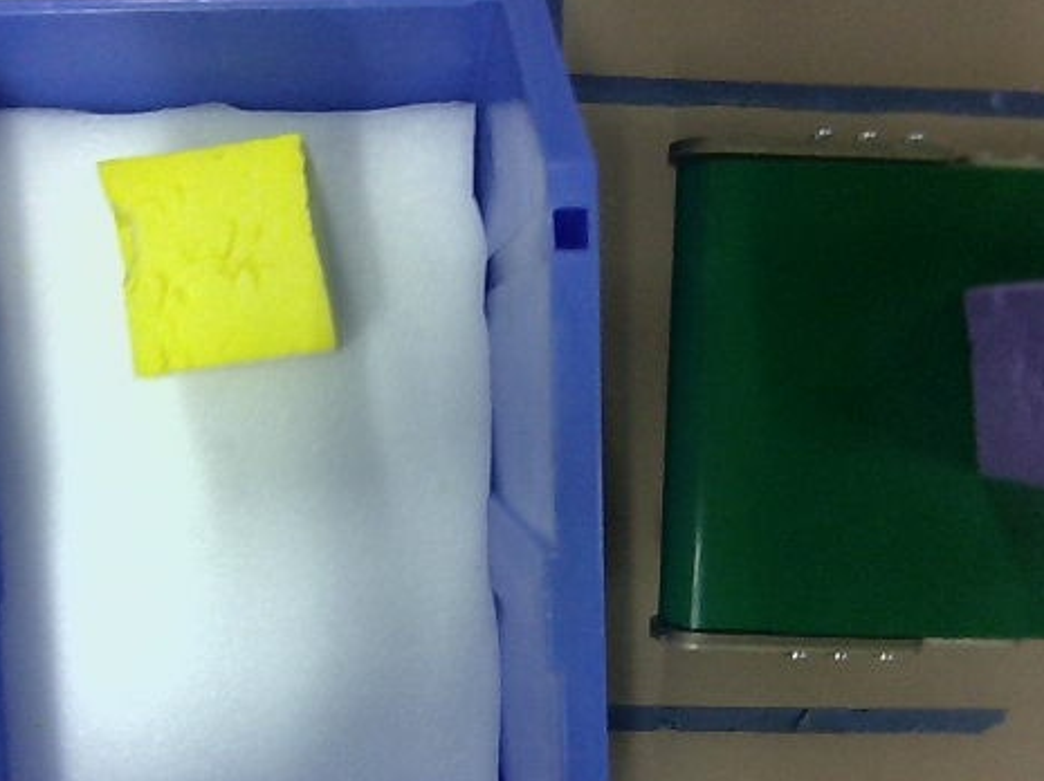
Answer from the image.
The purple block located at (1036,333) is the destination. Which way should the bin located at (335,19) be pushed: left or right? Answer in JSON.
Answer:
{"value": "right"}
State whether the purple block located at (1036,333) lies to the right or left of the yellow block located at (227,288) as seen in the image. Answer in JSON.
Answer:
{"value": "right"}
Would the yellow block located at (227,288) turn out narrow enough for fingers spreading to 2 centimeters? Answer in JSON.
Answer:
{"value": false}
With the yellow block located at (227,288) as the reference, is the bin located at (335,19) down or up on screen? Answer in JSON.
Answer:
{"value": "up"}
